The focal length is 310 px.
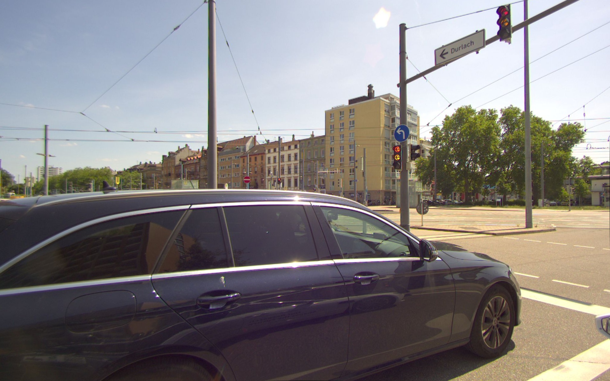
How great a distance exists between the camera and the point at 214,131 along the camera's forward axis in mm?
9232

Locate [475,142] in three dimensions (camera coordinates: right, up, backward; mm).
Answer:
(31647, 9037, -58872)

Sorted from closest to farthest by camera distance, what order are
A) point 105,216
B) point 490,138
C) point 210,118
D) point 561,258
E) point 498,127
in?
point 105,216 < point 561,258 < point 210,118 < point 490,138 < point 498,127

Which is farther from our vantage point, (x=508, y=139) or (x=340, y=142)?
(x=340, y=142)

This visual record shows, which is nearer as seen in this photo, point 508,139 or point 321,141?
point 508,139

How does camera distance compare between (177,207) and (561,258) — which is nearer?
(177,207)

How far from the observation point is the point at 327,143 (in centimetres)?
7787

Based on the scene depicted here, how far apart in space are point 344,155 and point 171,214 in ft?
241

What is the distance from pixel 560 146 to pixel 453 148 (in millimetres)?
22853

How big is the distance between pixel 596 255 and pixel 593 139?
19954mm

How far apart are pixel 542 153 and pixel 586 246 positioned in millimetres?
62732

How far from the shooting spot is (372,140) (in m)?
69.1

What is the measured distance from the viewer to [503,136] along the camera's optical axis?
6011cm

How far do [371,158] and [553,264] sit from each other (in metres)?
63.7

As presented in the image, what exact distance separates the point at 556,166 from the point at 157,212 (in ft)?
269

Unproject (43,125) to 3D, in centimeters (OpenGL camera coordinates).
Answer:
(-2183, 533, -2589)

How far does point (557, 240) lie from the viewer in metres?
10.5

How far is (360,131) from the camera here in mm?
71222

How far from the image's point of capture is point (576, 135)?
212 feet

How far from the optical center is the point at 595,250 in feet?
28.3

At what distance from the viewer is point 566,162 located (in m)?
62.7

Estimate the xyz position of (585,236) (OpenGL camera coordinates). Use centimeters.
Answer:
(1025, -155, -1153)

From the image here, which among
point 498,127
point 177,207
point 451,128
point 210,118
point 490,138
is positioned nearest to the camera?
point 177,207
